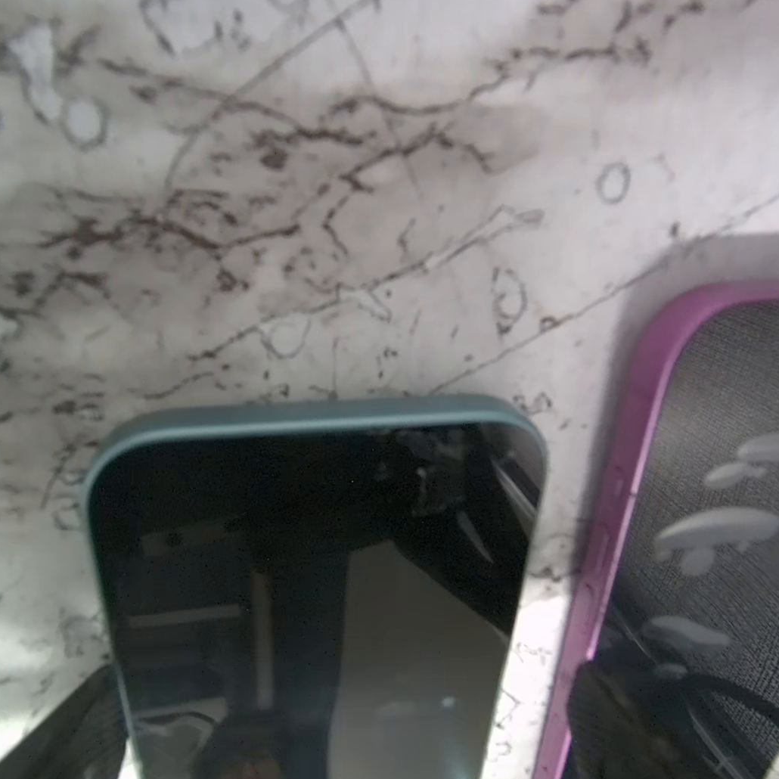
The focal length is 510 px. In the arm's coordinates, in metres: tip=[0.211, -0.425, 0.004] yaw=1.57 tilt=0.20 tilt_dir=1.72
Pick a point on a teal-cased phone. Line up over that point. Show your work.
Teal-cased phone: pixel (304, 605)
Spot straight below the gripper: (338, 687)
Error right in the image ≈ -0.005 m
Error up in the image ≈ 0.020 m
Image right, in the arm's axes = (cos(yaw), sin(yaw)) = (cos(1.57), sin(1.57)) = (0.001, 1.000)
Image up, in the arm's axes = (-sin(yaw), cos(yaw)) = (-1.000, 0.001)
Move = error right × image right + error up × image up = -0.005 × (0.001, 1.000) + 0.020 × (-1.000, 0.001) = (-0.020, -0.005) m
Target = tip + move = (0.211, -0.425) + (-0.020, -0.005) = (0.191, -0.430) m
Distance to move = √((-0.020)² + (-0.005)²) = 0.021 m
Lined up already (within 0.02 m)? 0.021 ≥ 0.02, so no
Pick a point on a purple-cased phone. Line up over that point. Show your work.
Purple-cased phone: pixel (775, 526)
Spot straight below the gripper: (338, 687)
Error right in the image ≈ 0.088 m
Error up in the image ≈ 0.024 m
Image right, in the arm's axes = (cos(yaw), sin(yaw)) = (cos(1.57), sin(1.57)) = (0.001, 1.000)
Image up, in the arm's axes = (-sin(yaw), cos(yaw)) = (-1.000, 0.001)
Move = error right × image right + error up × image up = 0.088 × (0.001, 1.000) + 0.024 × (-1.000, 0.001) = (-0.024, 0.088) m
Target = tip + move = (0.211, -0.425) + (-0.024, 0.088) = (0.187, -0.337) m
Distance to move = √((-0.024)² + 0.088²) = 0.091 m
Lined up already (within 0.02 m)? 0.091 ≥ 0.02, so no
